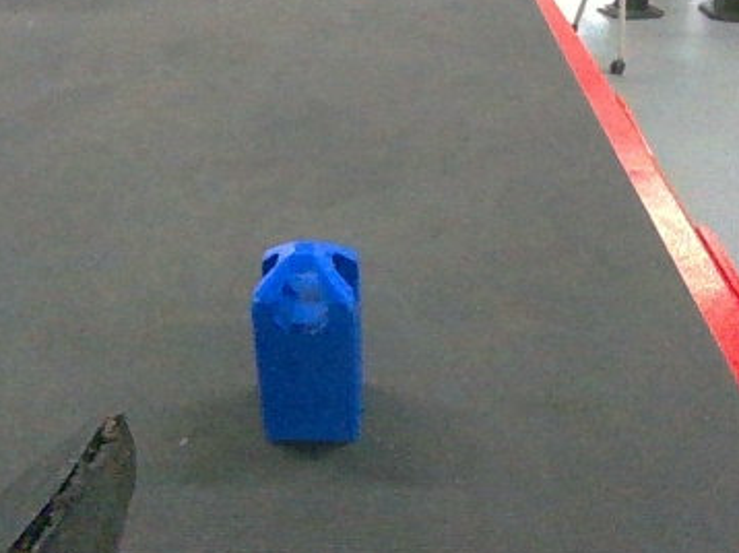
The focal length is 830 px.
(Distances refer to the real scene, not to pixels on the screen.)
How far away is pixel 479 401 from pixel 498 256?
0.148 metres

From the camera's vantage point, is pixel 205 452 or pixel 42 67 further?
pixel 42 67

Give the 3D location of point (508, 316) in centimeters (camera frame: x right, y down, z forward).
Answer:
(8.2, 2.3, 48.8)

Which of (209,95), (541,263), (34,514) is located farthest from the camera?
(209,95)

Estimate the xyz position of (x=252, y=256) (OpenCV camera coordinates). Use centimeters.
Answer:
(-7.7, -1.3, 54.8)

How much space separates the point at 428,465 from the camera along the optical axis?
0.387 meters

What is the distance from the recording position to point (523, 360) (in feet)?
1.483

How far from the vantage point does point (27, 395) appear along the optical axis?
43.4cm

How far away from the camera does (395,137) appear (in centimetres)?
72.8

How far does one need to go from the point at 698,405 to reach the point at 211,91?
57.4 centimetres

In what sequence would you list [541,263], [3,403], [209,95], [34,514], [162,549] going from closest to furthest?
[34,514] < [162,549] < [3,403] < [541,263] < [209,95]

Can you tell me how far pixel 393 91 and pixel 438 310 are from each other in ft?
1.273

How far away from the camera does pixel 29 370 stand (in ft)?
1.479

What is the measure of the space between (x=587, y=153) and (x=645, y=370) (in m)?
0.298

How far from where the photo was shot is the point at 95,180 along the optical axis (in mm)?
654

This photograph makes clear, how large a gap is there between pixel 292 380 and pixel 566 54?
679mm

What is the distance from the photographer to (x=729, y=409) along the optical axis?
1.364ft

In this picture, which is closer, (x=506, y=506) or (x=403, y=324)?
(x=506, y=506)

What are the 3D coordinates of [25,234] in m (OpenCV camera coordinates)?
(-0.239, -0.030, 0.581)

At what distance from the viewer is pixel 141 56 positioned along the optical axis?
91.5cm

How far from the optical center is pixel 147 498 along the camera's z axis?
0.373 metres

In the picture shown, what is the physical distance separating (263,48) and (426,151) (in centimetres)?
33.0

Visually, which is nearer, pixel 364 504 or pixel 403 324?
pixel 364 504
